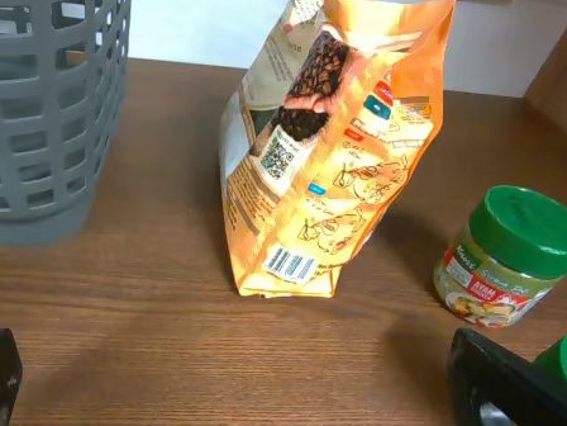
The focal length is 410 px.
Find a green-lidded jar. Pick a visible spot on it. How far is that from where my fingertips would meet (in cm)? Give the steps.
Where the fingertips would meet: pixel (237, 351), depth ~ 9.5 cm
Green-lidded jar: pixel (522, 244), depth ~ 24.9 cm
Forward = object depth - fingertip depth = 24.9 - 9.5 = 15.4 cm
Right of the fingertips ~ 17.4 cm
Down from the fingertips ~ -0.8 cm
Distance = sqrt(forward**2 + right**2 + down**2) = sqrt(15.4**2 + 17.4**2 + (-0.8)**2) = 23.2 cm
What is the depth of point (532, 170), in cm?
48.9
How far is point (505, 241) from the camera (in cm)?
25.5
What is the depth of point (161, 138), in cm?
42.9
